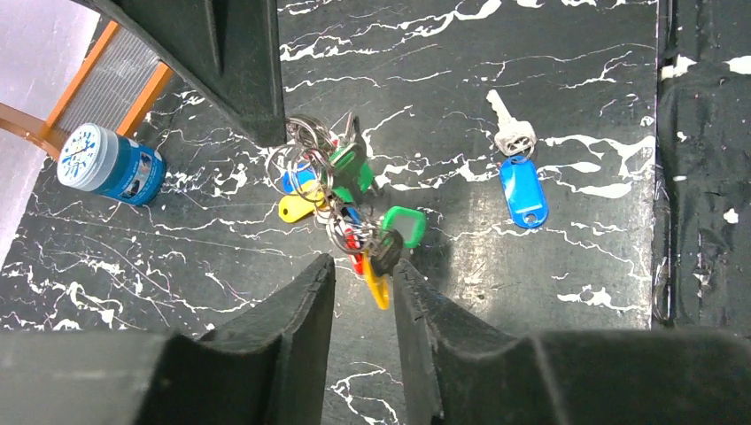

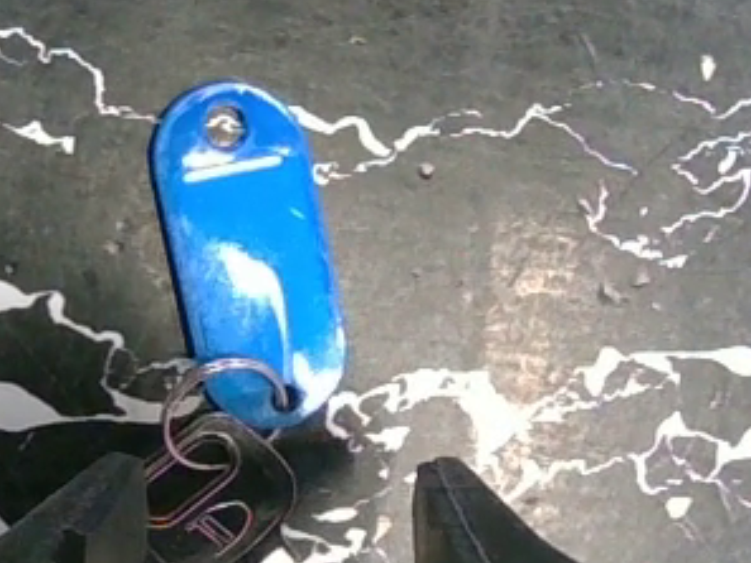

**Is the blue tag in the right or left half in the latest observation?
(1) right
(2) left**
(2)

